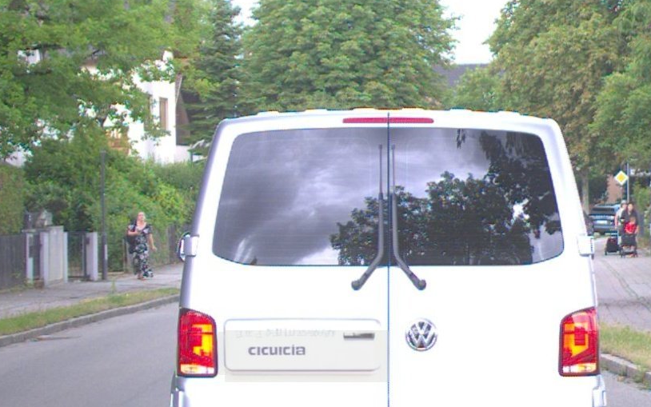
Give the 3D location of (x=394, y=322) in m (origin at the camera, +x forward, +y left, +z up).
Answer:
(10.96, -0.28, -0.47)

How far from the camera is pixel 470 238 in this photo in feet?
36.0

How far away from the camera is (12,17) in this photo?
50.1 meters

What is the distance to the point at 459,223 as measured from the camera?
10947 millimetres

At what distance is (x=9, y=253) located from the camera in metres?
49.6

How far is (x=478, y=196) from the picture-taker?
432 inches

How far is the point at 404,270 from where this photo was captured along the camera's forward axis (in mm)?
10937

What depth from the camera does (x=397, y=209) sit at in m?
11.0

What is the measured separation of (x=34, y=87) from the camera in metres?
50.9

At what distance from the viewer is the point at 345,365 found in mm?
10965
